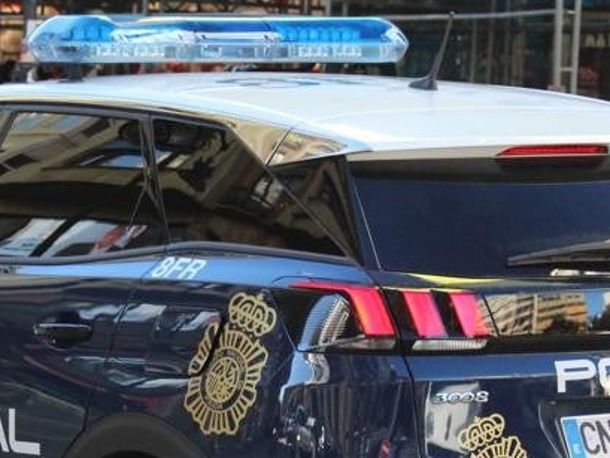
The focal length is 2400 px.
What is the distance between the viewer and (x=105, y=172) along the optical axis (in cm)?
623

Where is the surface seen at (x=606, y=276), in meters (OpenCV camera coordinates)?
(0.71, 0.11, 5.71)

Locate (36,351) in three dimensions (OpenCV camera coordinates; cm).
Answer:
(-68, 31, 603)

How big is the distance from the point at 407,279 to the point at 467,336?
186 millimetres

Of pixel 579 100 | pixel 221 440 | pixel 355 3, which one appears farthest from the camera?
pixel 355 3

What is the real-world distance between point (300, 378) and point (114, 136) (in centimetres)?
115

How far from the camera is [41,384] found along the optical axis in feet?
19.7

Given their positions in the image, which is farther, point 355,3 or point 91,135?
point 355,3

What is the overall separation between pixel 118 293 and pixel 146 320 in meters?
0.15

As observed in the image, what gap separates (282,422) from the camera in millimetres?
5374

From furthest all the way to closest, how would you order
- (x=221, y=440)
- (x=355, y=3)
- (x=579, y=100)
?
(x=355, y=3)
(x=579, y=100)
(x=221, y=440)

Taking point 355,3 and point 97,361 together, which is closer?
point 97,361

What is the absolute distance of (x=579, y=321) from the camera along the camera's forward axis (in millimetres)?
5581

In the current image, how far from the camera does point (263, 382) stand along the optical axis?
543cm

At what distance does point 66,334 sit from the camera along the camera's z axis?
5.94 meters

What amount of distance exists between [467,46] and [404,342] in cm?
2071

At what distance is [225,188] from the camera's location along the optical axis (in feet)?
19.3

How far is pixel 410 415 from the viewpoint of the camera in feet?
17.5

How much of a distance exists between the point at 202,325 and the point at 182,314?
3.2 inches

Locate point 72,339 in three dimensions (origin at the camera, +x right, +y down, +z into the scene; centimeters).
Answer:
(-58, 27, 593)

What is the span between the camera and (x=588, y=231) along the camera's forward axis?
19.0ft

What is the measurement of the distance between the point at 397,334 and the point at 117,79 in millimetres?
1638
